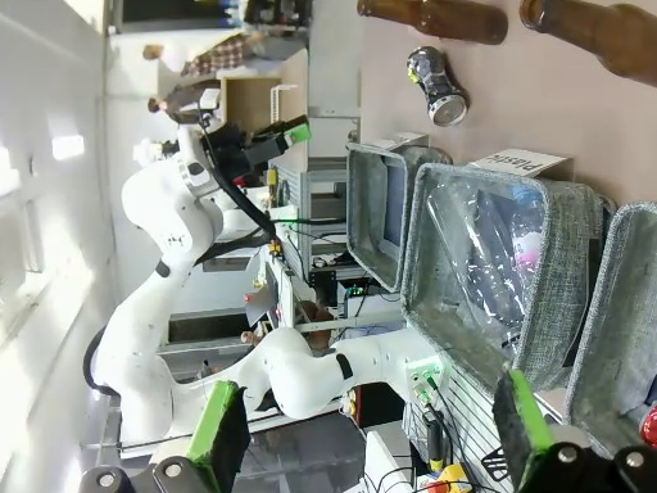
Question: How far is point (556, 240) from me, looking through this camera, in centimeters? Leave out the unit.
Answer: 37.5

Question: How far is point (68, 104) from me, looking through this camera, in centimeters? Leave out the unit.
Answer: 397.1

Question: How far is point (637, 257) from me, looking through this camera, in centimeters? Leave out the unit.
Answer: 33.3

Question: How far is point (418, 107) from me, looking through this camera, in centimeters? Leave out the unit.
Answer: 78.5

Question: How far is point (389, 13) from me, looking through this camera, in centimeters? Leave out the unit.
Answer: 50.2

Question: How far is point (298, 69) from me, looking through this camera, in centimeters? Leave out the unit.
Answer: 215.1

